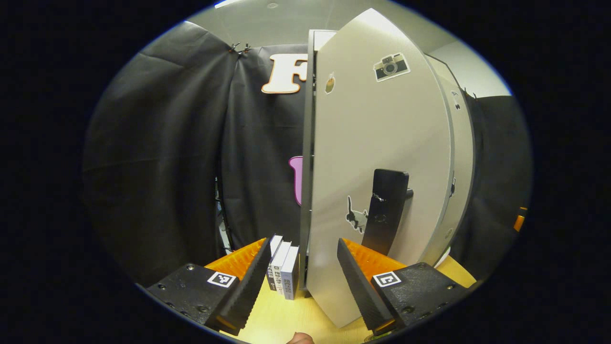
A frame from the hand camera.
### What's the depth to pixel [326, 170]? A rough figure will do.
26 centimetres.

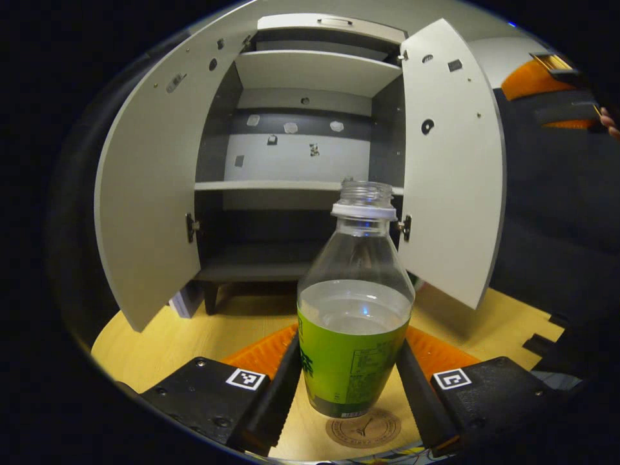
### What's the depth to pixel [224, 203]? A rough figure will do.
59 centimetres.

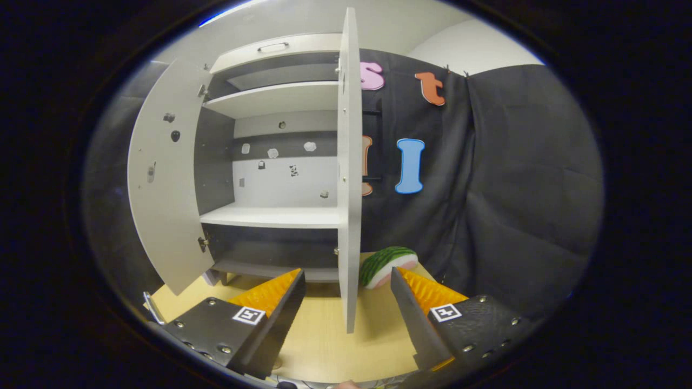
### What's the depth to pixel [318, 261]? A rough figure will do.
65 centimetres.

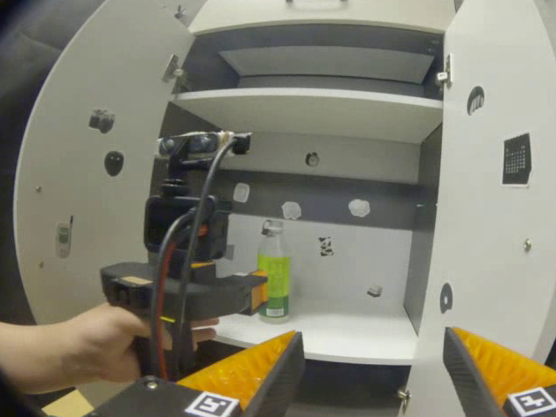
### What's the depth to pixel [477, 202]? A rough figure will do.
22 centimetres.

